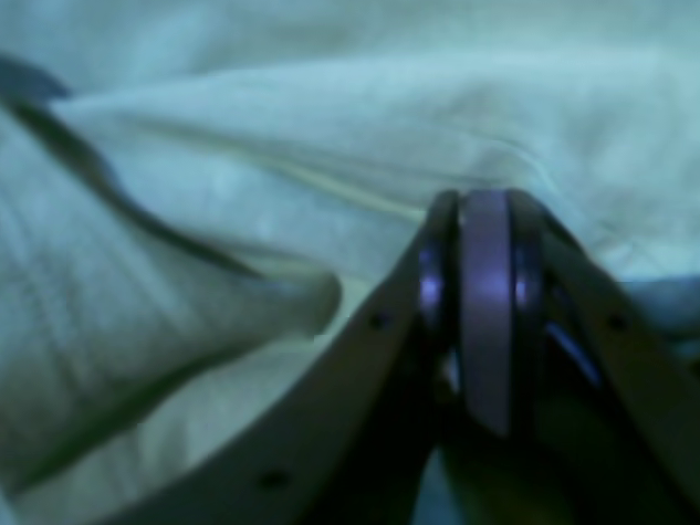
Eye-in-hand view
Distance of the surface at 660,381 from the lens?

6.6 cm

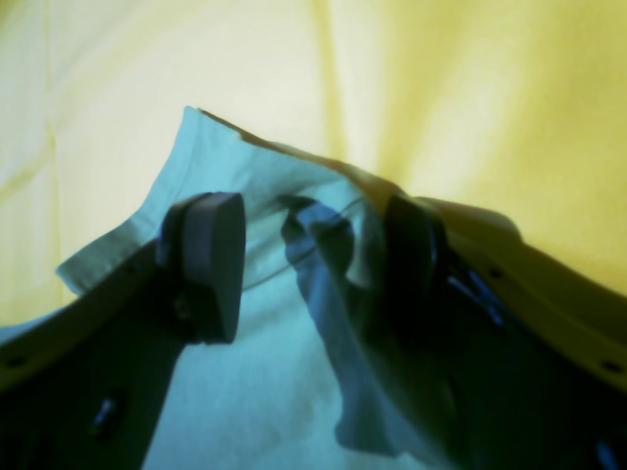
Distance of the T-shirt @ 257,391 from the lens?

14.7 cm

